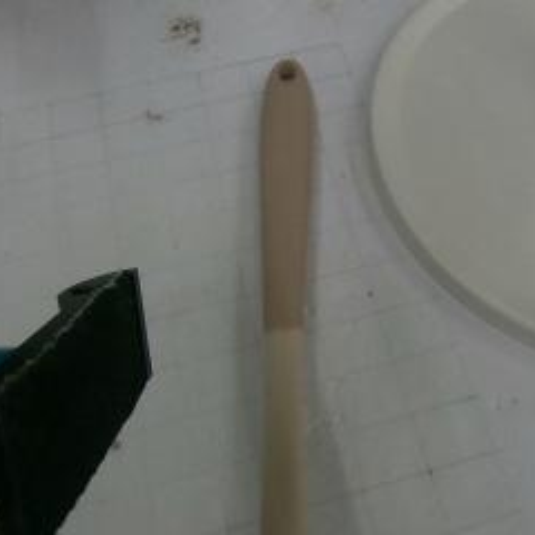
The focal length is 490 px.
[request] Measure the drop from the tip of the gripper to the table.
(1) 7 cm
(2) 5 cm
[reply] (1) 7 cm
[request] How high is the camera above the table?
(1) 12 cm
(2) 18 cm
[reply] (2) 18 cm
